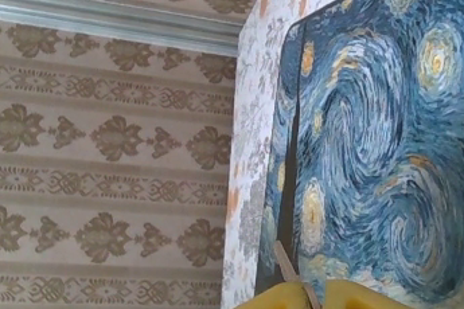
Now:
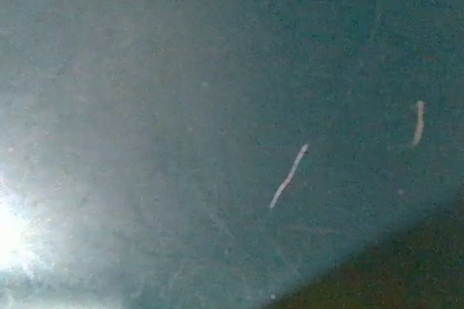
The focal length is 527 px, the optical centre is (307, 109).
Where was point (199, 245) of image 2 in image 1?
out of view
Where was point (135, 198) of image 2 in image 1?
out of view
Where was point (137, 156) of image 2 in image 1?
out of view
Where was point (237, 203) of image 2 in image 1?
out of view
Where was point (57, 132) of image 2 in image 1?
out of view
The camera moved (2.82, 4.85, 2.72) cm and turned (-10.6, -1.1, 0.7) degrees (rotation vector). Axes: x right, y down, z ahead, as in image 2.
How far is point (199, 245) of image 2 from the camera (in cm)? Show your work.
Match in image 1: out of view, so can't triangulate
Depth by eye ~ 6.3 cm
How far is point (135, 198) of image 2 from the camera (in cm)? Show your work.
Match in image 1: out of view, so can't triangulate
Depth by eye ~ 6.2 cm
